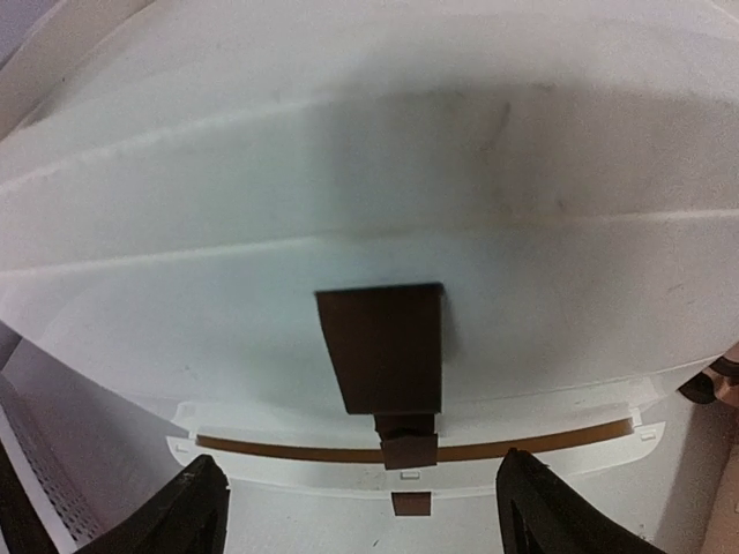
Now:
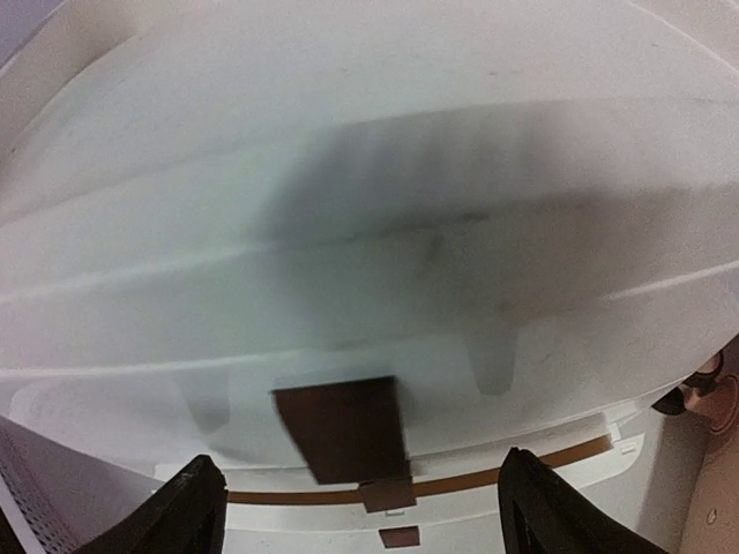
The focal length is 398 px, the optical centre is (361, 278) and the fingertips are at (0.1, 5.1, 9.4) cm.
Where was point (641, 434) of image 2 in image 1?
[662, 422]
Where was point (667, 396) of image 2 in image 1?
[695, 380]
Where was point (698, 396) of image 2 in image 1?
[728, 386]
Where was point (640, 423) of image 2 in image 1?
[662, 410]
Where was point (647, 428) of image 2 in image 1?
[668, 417]
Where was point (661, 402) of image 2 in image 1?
[687, 386]
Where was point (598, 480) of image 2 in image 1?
[619, 463]
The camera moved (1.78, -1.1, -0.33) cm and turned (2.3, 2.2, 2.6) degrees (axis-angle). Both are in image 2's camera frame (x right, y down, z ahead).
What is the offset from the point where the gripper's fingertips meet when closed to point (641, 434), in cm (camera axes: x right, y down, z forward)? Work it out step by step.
Same point in image 1: (662, 422)
Lens distortion: too large to triangulate
Depth by eye ≈ 22.2 cm
Right of the camera ≈ 20.1 cm
Down from the camera ≈ 11.2 cm
From the fingertips = (right, down, depth) - fingertips = (20.1, 11.2, 22.2) - (0.1, 5.1, 9.4) = (20.0, 6.1, 12.8) cm
Between the fingers? no
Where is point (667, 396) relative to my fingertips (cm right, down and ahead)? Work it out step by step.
Same point in image 1: (695, 380)
Lens distortion: too large to triangulate
Depth by eye ≈ 21.7 cm
Right of the camera ≈ 21.9 cm
Down from the camera ≈ 8.4 cm
From the fingertips = (right, down, depth) - fingertips = (21.9, 8.4, 21.7) - (0.1, 5.1, 9.4) = (21.8, 3.3, 12.3) cm
Between the fingers? no
